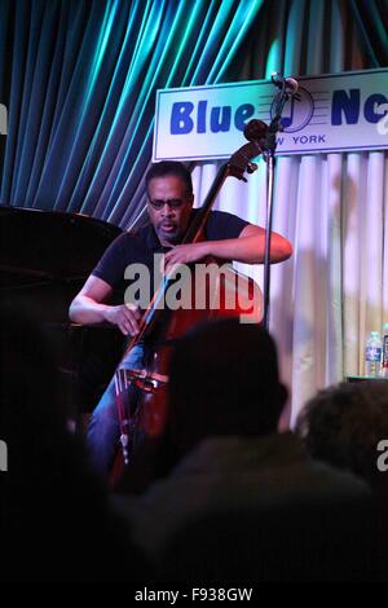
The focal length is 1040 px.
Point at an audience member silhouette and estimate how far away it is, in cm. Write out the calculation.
Location: (245, 477)
Endpoints: (180, 340), (294, 578)
Size in pixels = √((294 − 180)² + (578 − 340)²) = 264 px
Physical size ≈ 51.6 cm
Distance = focal length × physical size ÷ size in pixels = 1040 × 51.6 ÷ 264 = 203.3 cm
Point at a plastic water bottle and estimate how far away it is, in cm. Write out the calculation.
Location: (373, 355)
Endpoints: (371, 377), (374, 331)
Size in pixels = √((374 − 371)² + (377 − 331)²) = 46 px
Physical size ≈ 19.3 cm
Distance = focal length × physical size ÷ size in pixels = 1040 × 19.3 ÷ 46 = 436.3 cm
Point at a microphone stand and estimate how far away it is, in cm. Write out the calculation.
Location: (270, 185)
Endpoints: (265, 327), (283, 79)
Size in pixels = √((283 − 265)² + (327 − 79)²) = 249 px
Physical size ≈ 90.0 cm
Distance = focal length × physical size ÷ size in pixels = 1040 × 90.0 ÷ 249 = 375.9 cm
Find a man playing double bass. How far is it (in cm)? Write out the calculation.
Location: (142, 251)
Endpoints: (91, 458), (189, 173)
Size in pixels = √((189 − 91)² + (458 − 173)²) = 301 px
Physical size ≈ 101.2 cm
Distance = focal length × physical size ÷ size in pixels = 1040 × 101.2 ÷ 301 = 349.7 cm
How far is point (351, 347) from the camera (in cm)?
458.4
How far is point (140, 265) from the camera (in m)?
3.61
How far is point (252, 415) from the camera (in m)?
2.05
